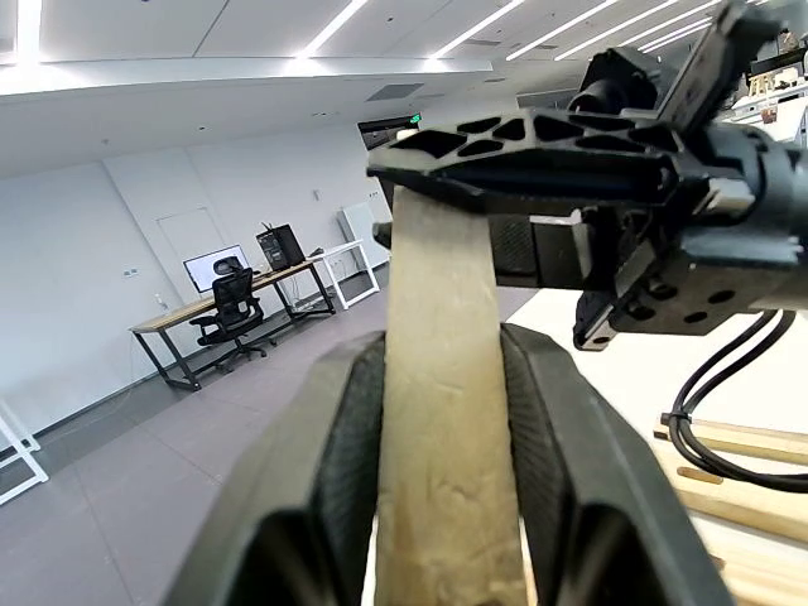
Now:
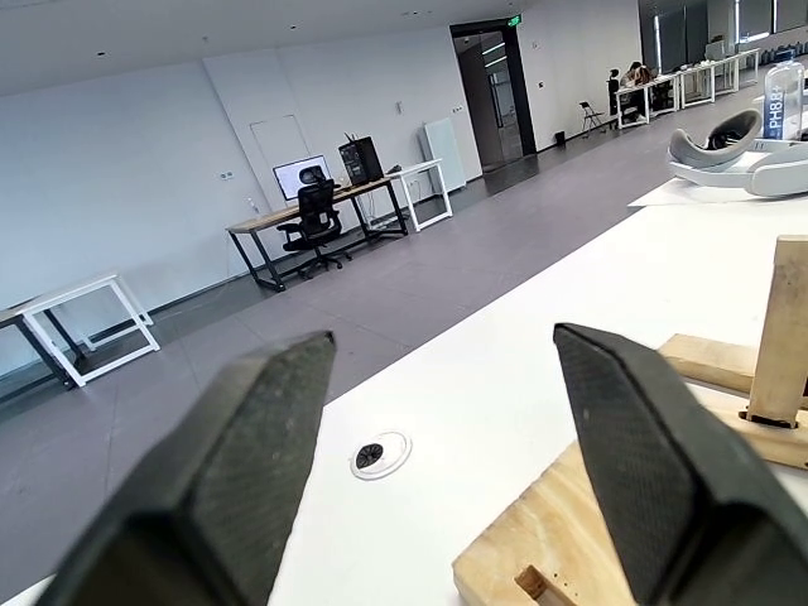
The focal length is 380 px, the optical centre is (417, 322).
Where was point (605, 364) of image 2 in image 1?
on the gripper
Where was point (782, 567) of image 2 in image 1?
on the gripper
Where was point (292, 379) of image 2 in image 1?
on the gripper
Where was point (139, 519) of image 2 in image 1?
on the gripper
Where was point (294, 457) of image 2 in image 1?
on the gripper
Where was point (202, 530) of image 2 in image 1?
on the gripper
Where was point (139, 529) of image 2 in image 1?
on the gripper
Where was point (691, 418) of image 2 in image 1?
on the gripper
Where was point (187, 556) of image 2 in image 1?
on the gripper
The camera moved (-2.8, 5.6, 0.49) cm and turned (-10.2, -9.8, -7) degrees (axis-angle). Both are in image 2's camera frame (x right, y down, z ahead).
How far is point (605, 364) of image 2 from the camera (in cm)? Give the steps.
In image 1: it moves with the camera, so can't triangulate
Depth ≈ 7.3 cm
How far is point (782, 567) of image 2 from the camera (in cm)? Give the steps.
In image 1: it moves with the camera, so can't triangulate
Depth ≈ 4.5 cm
